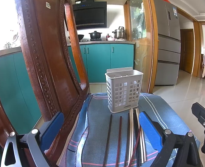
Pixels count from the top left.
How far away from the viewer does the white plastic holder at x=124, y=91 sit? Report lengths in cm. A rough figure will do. I'd estimate 34 centimetres.
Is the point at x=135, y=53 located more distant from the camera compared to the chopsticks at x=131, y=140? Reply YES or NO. YES.
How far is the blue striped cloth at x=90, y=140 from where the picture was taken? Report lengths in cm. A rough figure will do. About 24 centimetres from the camera.
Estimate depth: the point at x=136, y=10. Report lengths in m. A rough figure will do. I'd estimate 1.13 metres.
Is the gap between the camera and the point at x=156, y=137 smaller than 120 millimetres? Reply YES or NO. YES.
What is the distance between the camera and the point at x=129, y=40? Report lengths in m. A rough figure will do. Approximately 1.72 metres.
